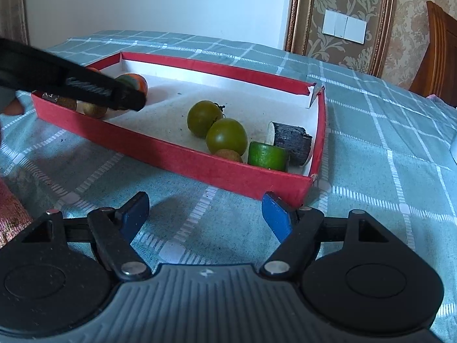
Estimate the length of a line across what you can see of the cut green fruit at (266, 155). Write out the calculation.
Physical span ~ 3.0 cm
Edge pixels: (248, 152), (287, 160)
Span in the image = sqrt((287 - 248)**2 + (160 - 152)**2) = 40 px
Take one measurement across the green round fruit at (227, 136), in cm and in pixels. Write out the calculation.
Physical span ~ 3.5 cm
Edge pixels: (206, 135), (247, 137)
Span in the image = sqrt((247 - 206)**2 + (137 - 135)**2) = 41 px
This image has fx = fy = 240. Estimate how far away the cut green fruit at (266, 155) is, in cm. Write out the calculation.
Depth = focal length * physical span / span in the image = 240 * 3.0 / 40 = 18.0 cm
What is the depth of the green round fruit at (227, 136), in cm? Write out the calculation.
Depth = focal length * physical span / span in the image = 240 * 3.5 / 41 = 20.5 cm
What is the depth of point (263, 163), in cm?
16.8
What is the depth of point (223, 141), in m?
0.199
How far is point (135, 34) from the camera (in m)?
0.683
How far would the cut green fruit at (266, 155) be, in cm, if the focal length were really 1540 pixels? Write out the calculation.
Depth = focal length * physical span / span in the image = 1540 * 3.0 / 40 = 115.5 cm
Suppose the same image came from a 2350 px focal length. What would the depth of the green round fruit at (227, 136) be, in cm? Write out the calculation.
Depth = focal length * physical span / span in the image = 2350 * 3.5 / 41 = 200.6 cm
